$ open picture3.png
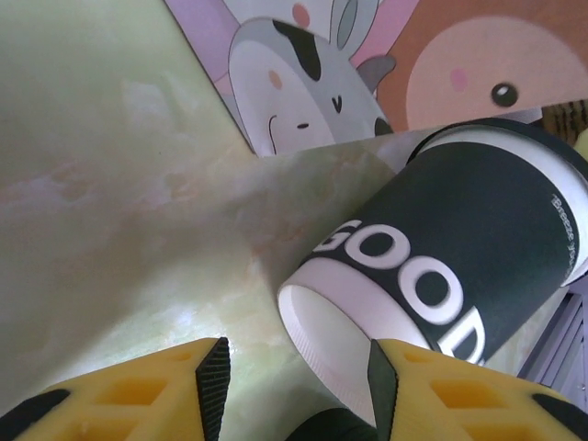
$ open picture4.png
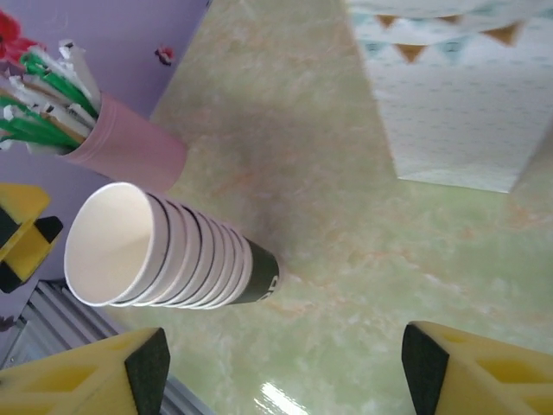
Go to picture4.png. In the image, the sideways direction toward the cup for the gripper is left.
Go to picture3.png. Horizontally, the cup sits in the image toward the right.
